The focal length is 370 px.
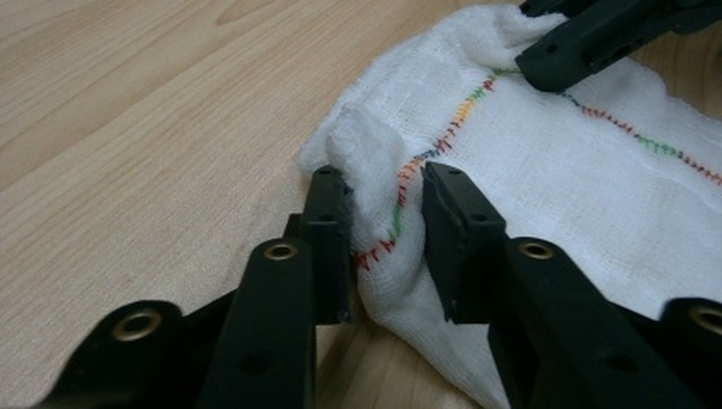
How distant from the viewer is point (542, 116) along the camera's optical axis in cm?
12.1

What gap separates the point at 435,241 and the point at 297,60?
0.091m

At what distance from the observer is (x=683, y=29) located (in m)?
0.113

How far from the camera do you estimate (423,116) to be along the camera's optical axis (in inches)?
4.44

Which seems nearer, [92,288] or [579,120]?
[92,288]

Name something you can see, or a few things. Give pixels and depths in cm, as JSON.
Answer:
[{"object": "cloth", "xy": [544, 186], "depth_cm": 10.5}]

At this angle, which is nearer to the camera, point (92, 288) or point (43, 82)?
point (92, 288)

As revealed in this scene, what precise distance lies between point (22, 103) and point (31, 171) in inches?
1.05

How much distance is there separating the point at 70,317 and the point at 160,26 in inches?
4.16

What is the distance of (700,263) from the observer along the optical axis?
9.5cm

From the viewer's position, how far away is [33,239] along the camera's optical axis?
99 mm

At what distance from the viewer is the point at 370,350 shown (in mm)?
98

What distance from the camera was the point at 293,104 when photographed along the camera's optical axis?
0.425 feet

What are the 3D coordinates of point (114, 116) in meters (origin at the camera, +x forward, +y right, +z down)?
(0.118, -0.080, -0.028)

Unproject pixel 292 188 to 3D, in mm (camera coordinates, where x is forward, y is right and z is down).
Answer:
(115, -22, -5)

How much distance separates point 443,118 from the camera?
11.4 centimetres

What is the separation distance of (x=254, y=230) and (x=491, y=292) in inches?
2.63
